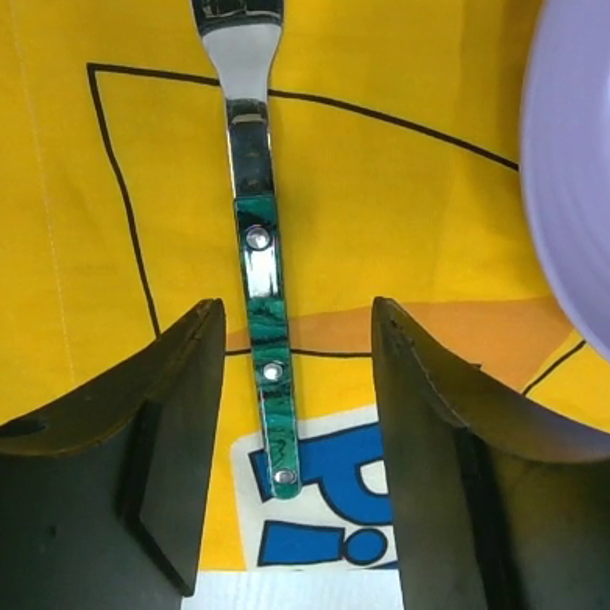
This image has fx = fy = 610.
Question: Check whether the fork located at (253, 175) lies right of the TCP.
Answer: No

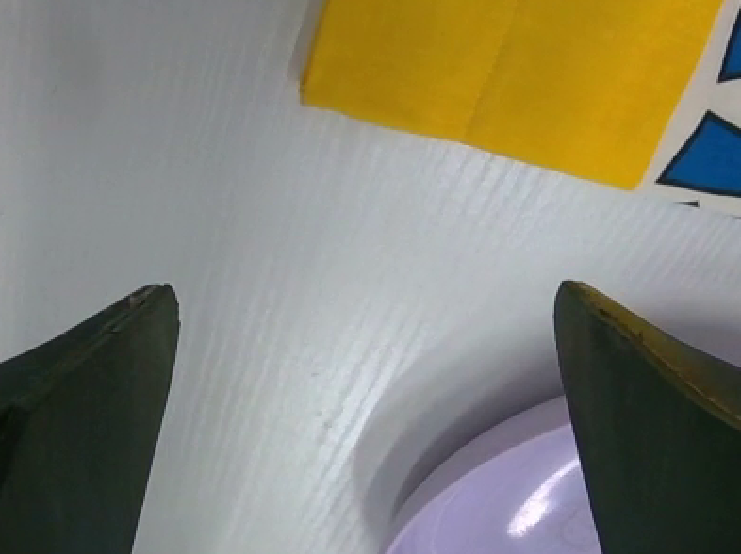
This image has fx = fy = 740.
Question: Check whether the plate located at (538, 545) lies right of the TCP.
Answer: Yes

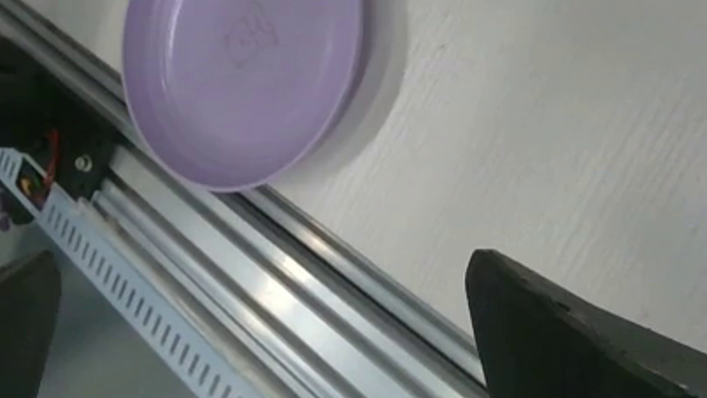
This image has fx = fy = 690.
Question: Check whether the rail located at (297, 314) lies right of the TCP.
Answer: Yes

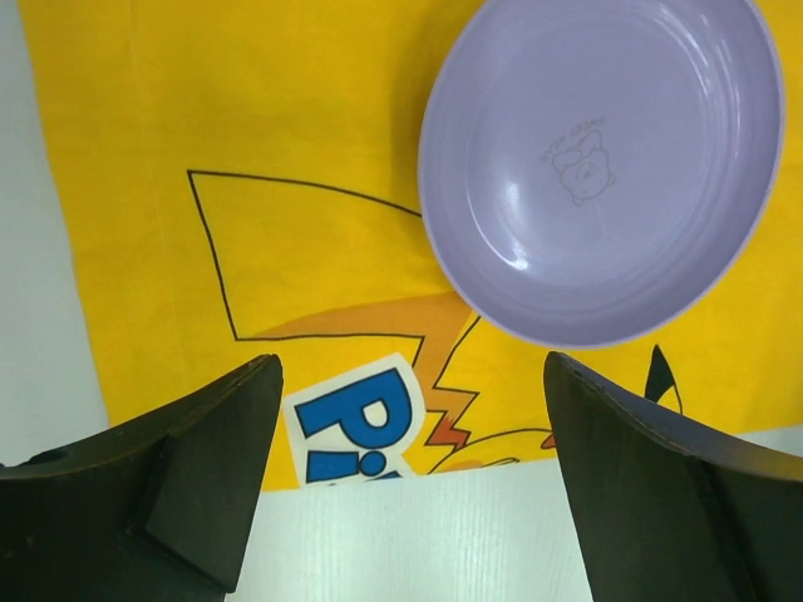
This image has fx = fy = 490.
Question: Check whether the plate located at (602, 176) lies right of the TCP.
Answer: Yes

